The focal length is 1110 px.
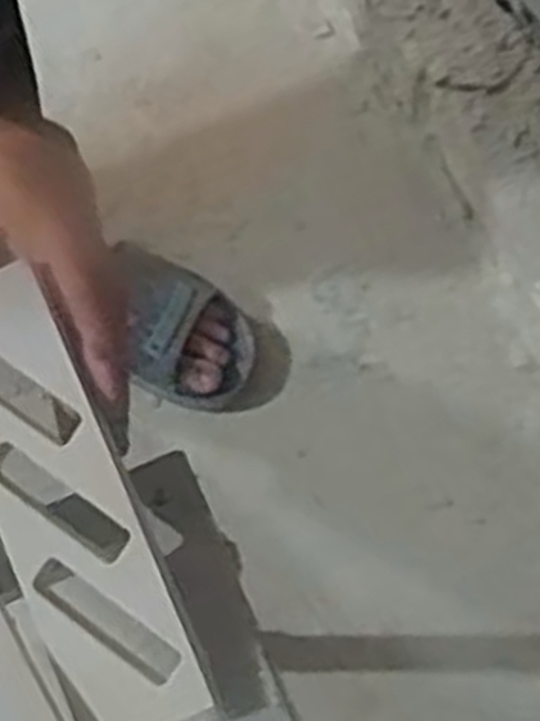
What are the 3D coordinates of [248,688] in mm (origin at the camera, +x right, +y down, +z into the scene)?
(-6, 92, 310)

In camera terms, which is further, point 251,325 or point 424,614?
point 251,325

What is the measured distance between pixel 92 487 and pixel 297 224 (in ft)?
2.06

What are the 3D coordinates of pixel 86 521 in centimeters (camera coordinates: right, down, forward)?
(-5.4, 4.7, 32.2)

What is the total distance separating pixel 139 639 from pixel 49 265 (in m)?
0.11

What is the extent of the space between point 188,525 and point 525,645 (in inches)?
20.32

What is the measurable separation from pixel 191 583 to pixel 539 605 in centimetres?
53.5

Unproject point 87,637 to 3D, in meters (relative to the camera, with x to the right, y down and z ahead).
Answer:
(-0.051, 0.078, 0.308)

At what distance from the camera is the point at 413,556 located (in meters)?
0.81

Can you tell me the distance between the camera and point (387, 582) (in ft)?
2.62

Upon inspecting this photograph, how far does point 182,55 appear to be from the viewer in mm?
999

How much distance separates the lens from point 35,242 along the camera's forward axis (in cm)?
32.8

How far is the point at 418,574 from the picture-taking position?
80.2 cm

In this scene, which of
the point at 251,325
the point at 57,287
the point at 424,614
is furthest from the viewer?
the point at 251,325

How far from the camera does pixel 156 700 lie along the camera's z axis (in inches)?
11.88

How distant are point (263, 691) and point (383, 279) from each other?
611 millimetres

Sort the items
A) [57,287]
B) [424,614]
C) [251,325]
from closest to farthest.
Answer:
[57,287], [424,614], [251,325]

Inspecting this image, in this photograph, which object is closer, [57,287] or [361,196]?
[57,287]

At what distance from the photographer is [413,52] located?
34.75 inches

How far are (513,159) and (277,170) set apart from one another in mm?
206

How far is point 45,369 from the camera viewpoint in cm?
31.8

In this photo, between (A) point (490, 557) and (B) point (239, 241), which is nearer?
(A) point (490, 557)

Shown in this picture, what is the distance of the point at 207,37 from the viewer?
1.01 m
